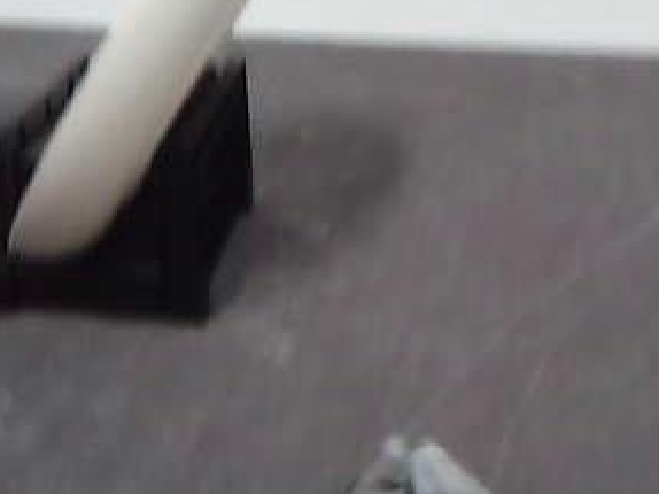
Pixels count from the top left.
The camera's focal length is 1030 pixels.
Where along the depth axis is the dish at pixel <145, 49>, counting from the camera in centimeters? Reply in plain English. From the viewpoint of this photo, the dish at pixel <145, 49> is 34.9 cm away.
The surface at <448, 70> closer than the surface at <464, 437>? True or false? False.
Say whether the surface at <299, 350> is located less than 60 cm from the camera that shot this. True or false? True.
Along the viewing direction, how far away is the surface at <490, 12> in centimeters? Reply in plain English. The distance from the camera to the surface at <490, 12> is 75.9 cm.
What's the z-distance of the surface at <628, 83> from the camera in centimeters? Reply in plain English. Measured from the camera, the surface at <628, 83> is 69.0 cm away.
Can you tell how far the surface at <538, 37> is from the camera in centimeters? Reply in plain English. Seen from the camera, the surface at <538, 37> lies at a depth of 76.2 cm.
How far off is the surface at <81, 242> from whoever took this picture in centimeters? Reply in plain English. The estimated depth of the surface at <81, 242> from the camera is 40.4 cm.
